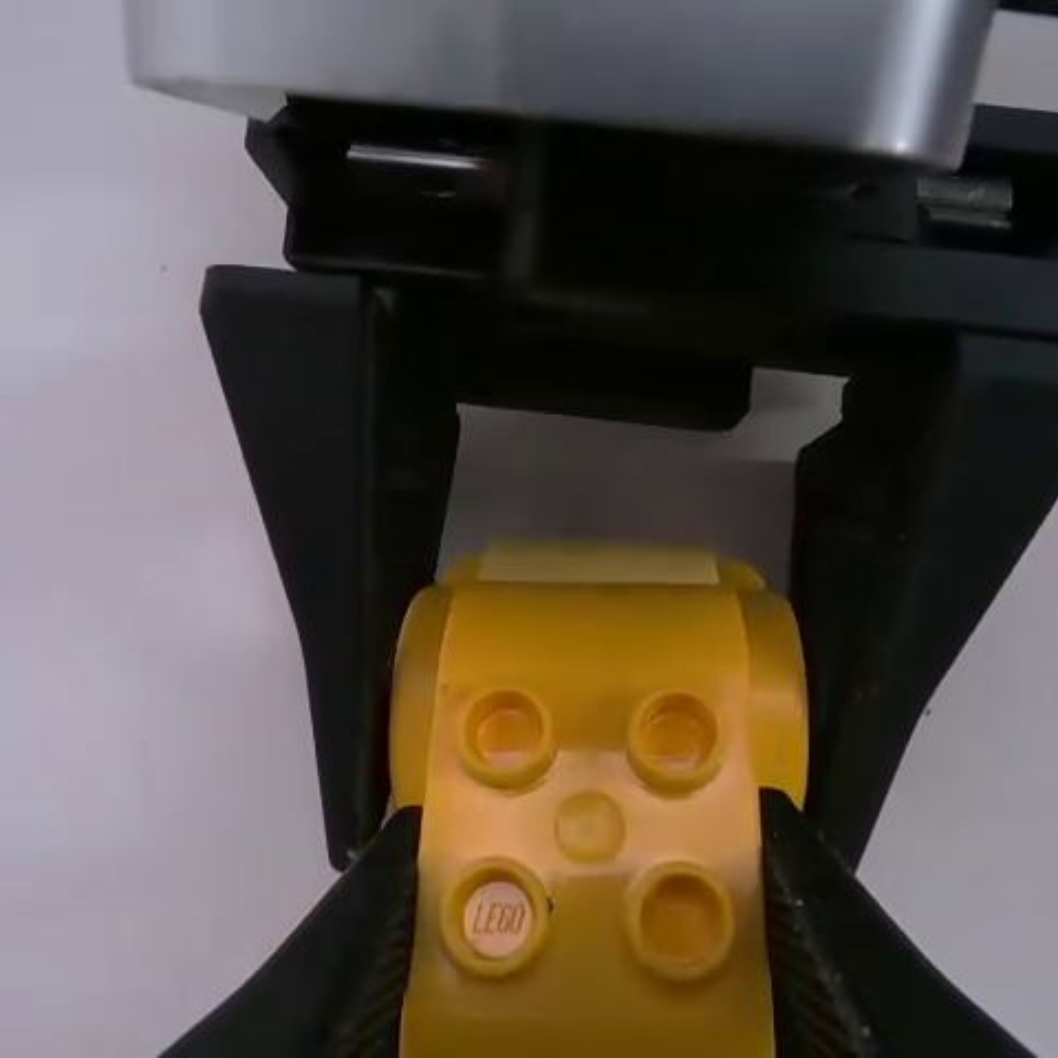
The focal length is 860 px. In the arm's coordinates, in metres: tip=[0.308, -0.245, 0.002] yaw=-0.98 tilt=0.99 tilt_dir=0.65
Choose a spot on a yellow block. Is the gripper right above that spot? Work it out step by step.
Yellow block: pixel (589, 732)
Going straight down, the gripper lands at: (585, 849)
Offset right in the picture ≈ 0.002 m
Offset up in the picture ≈ 0.008 m
Picture right, in the arm's axes = (cos(yaw), sin(yaw)) = (cos(-0.98), sin(-0.98)) = (0.557, -0.830)
Picture up, in the arm's axes = (-sin(yaw), cos(yaw)) = (0.830, 0.557)
Move = offset right · picture right + offset up · picture up = 0.002 · (0.557, -0.830) + 0.008 · (0.830, 0.557) = (0.008, 0.003) m
Goal = tip + move = (0.308, -0.245) + (0.008, 0.003) = (0.316, -0.242) m
Length of the move = √(0.008² + 0.003²) = 0.009 m
Lined up (within 0.02 m)? 0.009 < 0.02, so yes
